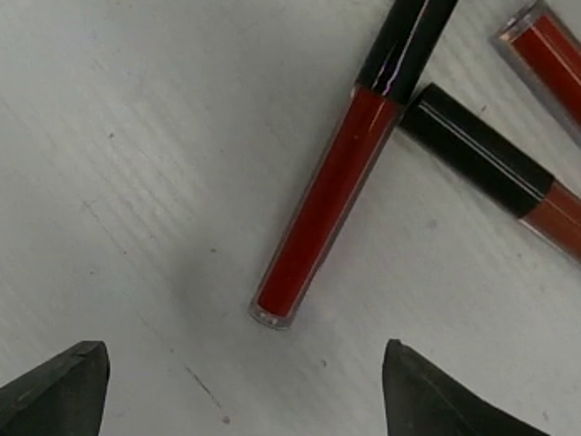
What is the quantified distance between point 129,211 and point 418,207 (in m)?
0.078

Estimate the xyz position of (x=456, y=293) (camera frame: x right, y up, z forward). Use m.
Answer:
(0.045, -0.021, 0.179)

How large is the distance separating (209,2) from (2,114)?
2.50 inches

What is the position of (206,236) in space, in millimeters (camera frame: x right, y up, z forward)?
(-23, -5, 180)

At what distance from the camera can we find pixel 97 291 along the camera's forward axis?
0.186 metres

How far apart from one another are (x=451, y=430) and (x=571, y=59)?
10.1 centimetres

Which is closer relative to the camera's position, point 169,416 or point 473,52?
point 473,52

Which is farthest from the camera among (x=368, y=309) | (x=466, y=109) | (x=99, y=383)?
(x=368, y=309)

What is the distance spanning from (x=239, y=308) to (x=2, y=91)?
8.7 cm

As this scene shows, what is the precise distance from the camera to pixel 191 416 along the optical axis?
7.58 inches

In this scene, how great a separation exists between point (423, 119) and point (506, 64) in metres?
0.026

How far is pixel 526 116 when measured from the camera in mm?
168

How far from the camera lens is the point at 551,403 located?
0.602 feet

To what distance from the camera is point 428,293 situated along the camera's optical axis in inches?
7.06

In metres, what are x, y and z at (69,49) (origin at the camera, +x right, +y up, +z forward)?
(-0.057, 0.043, 0.172)

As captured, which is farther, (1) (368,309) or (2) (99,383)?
(1) (368,309)

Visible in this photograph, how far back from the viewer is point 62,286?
0.612 feet

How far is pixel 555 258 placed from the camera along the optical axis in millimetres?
175

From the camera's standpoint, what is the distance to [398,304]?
0.593 feet

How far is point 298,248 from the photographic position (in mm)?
169

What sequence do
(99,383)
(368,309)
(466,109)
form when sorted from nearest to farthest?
(99,383)
(466,109)
(368,309)

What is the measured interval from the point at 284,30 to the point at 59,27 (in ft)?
0.191

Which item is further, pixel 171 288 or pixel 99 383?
pixel 171 288
